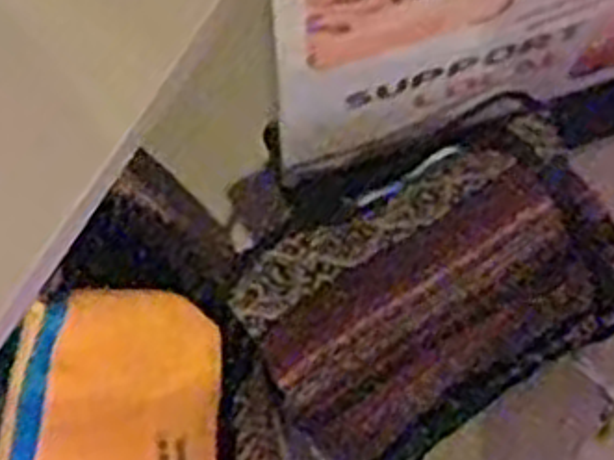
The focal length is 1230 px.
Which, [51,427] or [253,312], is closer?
[51,427]

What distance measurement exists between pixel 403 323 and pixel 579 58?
163mm

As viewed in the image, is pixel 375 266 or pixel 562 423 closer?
pixel 375 266

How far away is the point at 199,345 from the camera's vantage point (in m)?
0.488

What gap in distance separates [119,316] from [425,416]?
0.141 m

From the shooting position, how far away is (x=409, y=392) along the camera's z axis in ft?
1.694

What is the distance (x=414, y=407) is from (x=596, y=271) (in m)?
0.103

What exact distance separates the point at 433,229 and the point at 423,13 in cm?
8.8

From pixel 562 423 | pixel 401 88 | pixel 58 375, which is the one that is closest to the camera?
pixel 58 375

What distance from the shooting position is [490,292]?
1.711ft

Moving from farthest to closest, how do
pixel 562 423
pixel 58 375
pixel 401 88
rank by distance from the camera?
1. pixel 562 423
2. pixel 401 88
3. pixel 58 375

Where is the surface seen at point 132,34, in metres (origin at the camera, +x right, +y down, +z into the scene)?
(-0.064, -0.071, 0.448)

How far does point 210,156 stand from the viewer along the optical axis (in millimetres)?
615

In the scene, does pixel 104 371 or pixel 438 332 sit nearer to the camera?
pixel 104 371

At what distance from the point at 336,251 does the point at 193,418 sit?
0.090m

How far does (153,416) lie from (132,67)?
13.3 centimetres

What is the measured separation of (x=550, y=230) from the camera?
0.528 metres

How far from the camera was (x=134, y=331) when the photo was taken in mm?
469

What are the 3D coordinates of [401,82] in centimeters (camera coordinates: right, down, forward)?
(4.3, -6.7, 55.6)

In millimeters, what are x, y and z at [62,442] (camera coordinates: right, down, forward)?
(-90, 78, 449)

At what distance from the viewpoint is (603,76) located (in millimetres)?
593

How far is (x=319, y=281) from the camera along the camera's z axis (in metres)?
0.496

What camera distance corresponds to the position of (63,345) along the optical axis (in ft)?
1.467
